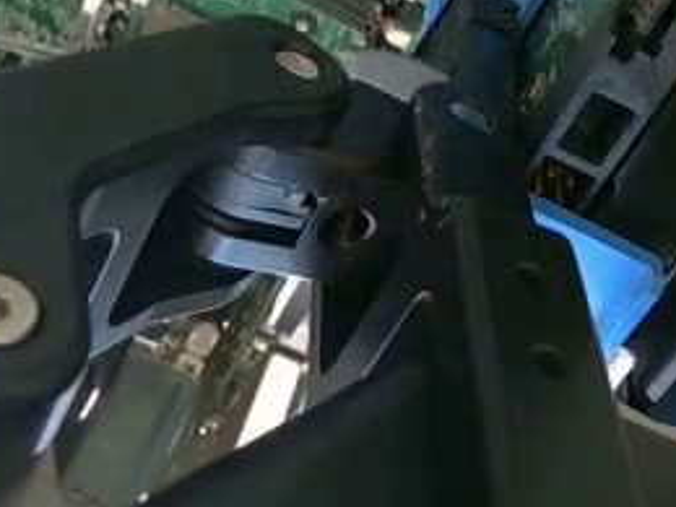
**Please tell me the depth of pixel [438, 505] as seen from the camera. Roughly is fine.**
around 77mm

**Pixel [144, 365] and pixel [16, 339]: which is further from the camera?**
pixel [144, 365]

**Give me the depth of pixel [422, 391]. Roughly is fine.**
around 86mm

**How much more distant from the viewpoint is pixel [318, 35] than pixel [27, 487]? Roughly is fine.**
around 346mm

**How far is pixel [417, 313] from me, looking through this camera? Roughly is fine.**
around 96mm

